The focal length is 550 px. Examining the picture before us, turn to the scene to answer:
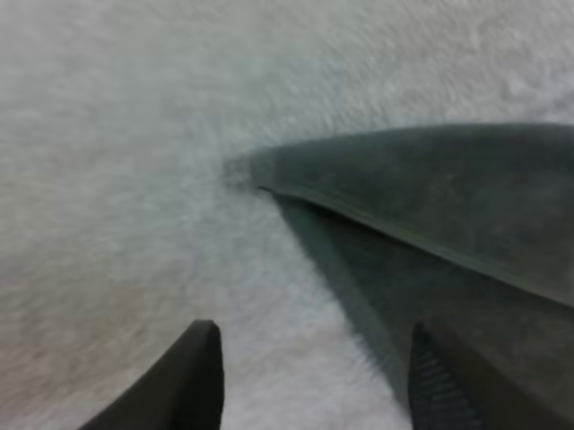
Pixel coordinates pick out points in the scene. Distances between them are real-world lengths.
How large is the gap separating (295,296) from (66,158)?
0.391ft

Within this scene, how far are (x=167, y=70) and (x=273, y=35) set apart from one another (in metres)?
0.05

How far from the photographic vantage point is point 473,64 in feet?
0.96

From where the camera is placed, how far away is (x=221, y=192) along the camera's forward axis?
0.25m

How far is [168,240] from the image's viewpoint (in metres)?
0.25

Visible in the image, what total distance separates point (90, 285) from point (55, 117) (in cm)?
7.4

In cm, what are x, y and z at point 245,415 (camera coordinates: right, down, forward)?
(-2.4, 8.7, 25.2)

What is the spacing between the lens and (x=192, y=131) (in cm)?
25.2

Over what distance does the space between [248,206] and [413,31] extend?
4.99 inches

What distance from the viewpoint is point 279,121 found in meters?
0.26

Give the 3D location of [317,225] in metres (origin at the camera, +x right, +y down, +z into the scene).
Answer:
(0.008, 0.000, 0.247)

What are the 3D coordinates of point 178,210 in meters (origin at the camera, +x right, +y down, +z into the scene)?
(-0.054, -0.006, 0.249)

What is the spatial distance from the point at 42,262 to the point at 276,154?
11.3 cm

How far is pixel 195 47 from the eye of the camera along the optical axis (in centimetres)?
25.4

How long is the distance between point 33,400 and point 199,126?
0.14m

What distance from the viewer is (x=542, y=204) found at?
27.6 centimetres

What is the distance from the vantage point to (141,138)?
0.25m

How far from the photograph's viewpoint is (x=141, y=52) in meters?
0.25
